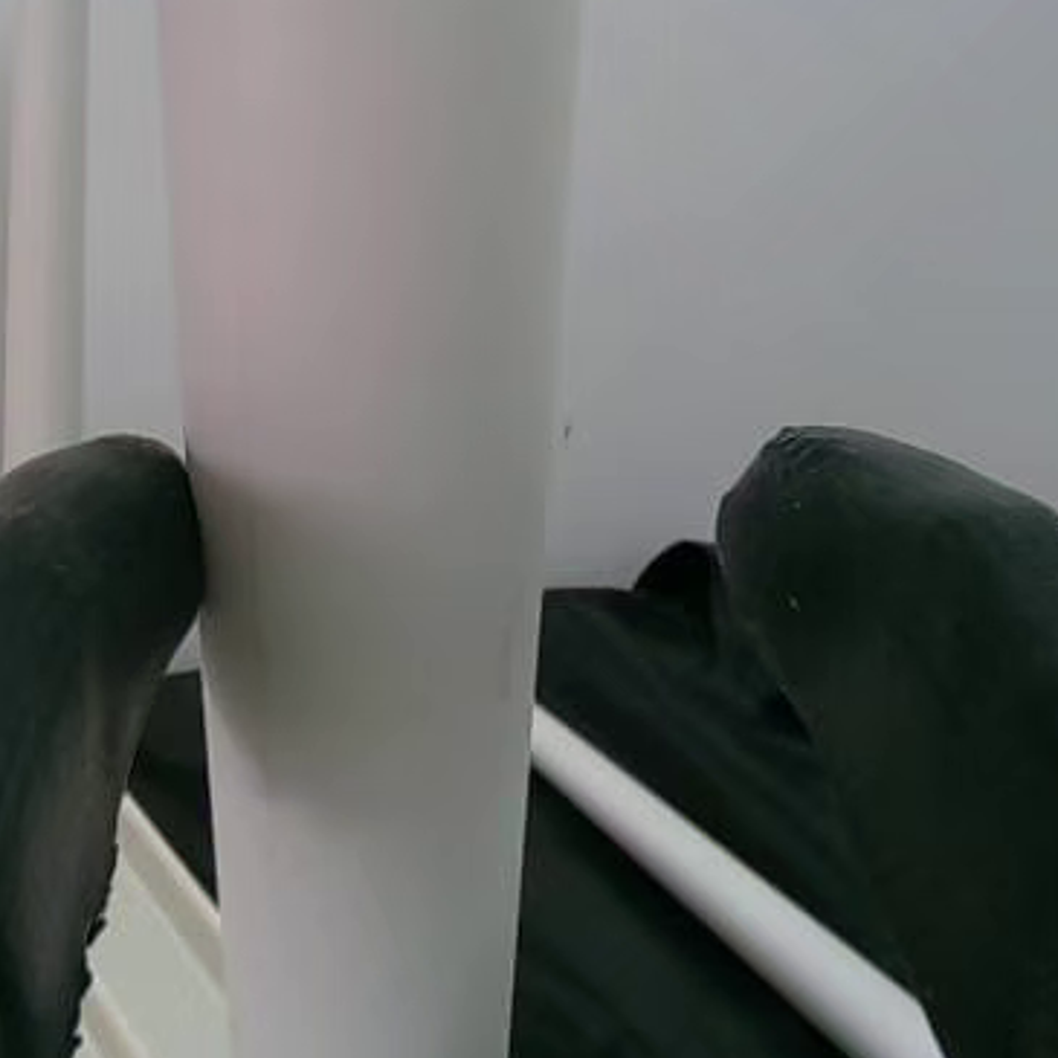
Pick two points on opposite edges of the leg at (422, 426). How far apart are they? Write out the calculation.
Real span ~ 3.0 cm
Edge pixels: (186, 426), (555, 426)
Span in the image = 555 - 186 = 369 px
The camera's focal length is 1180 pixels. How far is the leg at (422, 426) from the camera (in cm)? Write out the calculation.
Distance from the camera = focal length * real span / span in the image = 1180 * 3.0 / 369 = 9.6 cm
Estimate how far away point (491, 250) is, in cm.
8.9
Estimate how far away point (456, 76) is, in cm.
8.4
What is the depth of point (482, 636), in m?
0.10
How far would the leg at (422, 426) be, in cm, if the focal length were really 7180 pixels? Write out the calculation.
Distance from the camera = focal length * real span / span in the image = 7180 * 3.0 / 369 = 58.4 cm
